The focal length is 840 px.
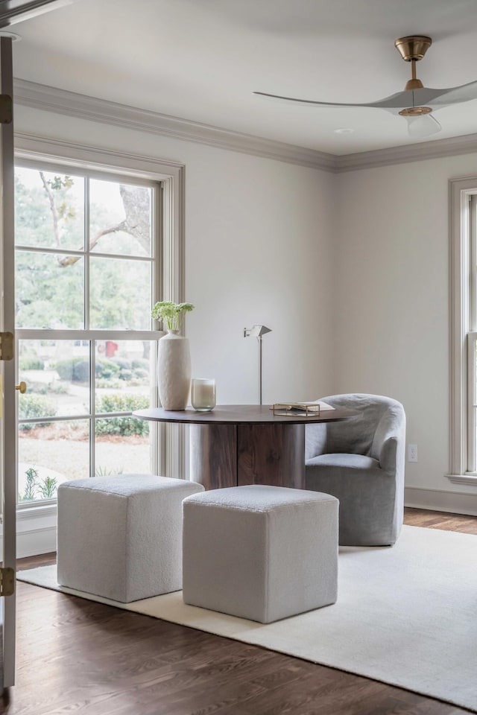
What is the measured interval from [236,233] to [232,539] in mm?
2678

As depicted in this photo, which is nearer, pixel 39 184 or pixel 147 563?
pixel 147 563

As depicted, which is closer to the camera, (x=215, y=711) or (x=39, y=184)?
(x=215, y=711)

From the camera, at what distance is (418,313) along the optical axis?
581cm

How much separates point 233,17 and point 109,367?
6.96 feet

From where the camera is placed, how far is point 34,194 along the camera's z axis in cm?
449

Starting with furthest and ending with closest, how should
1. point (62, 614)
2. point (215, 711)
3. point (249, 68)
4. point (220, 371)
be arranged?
point (220, 371)
point (249, 68)
point (62, 614)
point (215, 711)

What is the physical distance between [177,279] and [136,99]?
3.49 feet

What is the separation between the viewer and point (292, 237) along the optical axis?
233 inches

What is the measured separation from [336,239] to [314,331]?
73 cm

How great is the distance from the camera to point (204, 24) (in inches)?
139

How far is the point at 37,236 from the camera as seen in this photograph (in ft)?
14.8

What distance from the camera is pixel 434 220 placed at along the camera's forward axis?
18.8 feet

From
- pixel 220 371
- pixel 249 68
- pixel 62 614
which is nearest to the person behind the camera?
pixel 62 614

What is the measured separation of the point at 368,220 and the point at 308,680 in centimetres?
406

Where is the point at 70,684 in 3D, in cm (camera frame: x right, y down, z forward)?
(-52, 101, 258)

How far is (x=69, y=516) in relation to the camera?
3688 mm

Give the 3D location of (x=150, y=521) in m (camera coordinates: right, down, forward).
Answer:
(-0.37, 0.69, 3.53)

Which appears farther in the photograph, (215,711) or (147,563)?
(147,563)

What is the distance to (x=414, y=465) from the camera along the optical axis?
580cm

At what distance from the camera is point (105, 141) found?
4.71 metres

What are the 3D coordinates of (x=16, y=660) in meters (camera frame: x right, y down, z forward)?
(-0.74, 1.02, 2.81)

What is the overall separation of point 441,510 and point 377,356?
117 cm
